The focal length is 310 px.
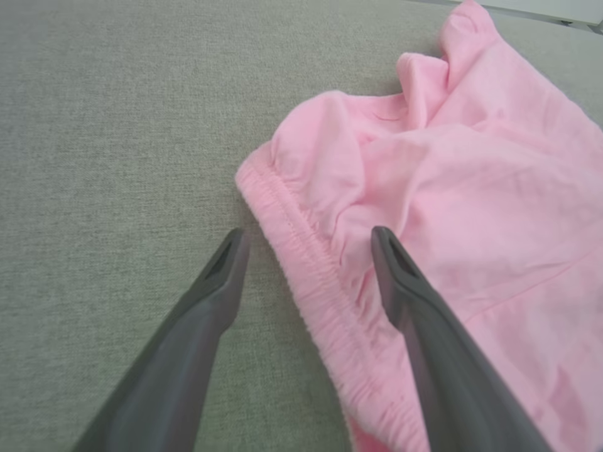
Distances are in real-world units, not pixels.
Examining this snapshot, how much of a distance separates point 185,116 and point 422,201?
13.5 cm

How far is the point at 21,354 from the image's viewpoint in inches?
4.37

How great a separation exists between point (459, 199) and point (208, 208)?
122mm

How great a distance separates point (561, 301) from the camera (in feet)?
0.50

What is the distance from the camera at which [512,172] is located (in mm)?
156

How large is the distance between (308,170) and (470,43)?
192 mm

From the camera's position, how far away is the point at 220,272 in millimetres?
83

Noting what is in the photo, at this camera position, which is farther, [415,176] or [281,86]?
[281,86]

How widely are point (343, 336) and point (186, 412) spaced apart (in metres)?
0.07

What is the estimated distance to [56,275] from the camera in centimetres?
12.4

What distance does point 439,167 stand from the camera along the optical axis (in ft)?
0.46

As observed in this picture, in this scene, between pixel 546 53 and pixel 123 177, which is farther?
pixel 546 53

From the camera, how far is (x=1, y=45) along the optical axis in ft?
0.57

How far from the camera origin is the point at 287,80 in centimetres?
20.1

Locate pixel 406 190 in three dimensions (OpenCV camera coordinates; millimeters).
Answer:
(45, -16, 132)

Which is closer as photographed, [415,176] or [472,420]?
[472,420]

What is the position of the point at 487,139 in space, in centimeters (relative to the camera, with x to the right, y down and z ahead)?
(9.9, -4.7, 16.0)

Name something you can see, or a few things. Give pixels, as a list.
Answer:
- elastic band [314,282]
